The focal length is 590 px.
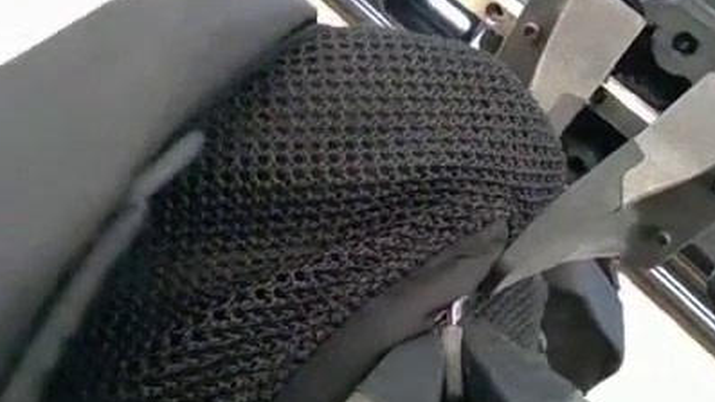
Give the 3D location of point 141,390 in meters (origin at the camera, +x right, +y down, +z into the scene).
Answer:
(-0.035, 0.031, 0.093)

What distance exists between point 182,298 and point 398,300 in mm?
38

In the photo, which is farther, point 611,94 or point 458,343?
point 611,94

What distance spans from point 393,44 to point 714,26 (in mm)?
100

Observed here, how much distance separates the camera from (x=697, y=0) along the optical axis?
16.2cm

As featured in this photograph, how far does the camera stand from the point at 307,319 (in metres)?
0.102

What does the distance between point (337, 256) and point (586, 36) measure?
106mm

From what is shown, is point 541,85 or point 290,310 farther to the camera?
point 541,85

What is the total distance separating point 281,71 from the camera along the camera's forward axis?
10.9cm

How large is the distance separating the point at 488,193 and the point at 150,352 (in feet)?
0.235

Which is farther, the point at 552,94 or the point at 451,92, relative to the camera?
the point at 552,94

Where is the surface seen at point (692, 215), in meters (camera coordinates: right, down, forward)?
(0.089, 0.004, 0.150)

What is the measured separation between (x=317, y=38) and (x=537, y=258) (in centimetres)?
6.7

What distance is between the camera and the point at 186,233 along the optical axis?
0.100 meters

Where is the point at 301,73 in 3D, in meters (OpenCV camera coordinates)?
(-0.010, -0.023, 0.111)

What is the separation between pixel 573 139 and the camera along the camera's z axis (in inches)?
6.88

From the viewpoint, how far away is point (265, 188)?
0.342 feet

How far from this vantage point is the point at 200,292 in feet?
0.325

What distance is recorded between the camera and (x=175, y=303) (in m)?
0.097

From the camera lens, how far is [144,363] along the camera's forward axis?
0.308 ft
